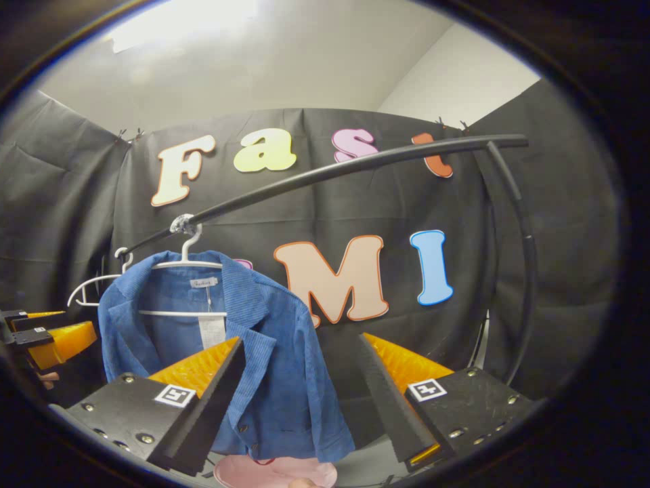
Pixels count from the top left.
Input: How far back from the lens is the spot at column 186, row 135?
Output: Looks like 70.9cm.
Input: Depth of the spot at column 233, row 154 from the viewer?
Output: I'd say 70.6cm.
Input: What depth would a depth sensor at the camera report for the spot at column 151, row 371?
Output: The camera is 18.3cm from the spot at column 151, row 371.
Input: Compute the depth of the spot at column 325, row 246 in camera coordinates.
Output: Depth: 66.2cm.
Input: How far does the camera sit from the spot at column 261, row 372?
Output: 24.8cm.
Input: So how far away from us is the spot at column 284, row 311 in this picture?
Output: Roughly 32.1cm from the viewpoint.
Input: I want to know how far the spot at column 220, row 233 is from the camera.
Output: Somewhere near 62.4cm.
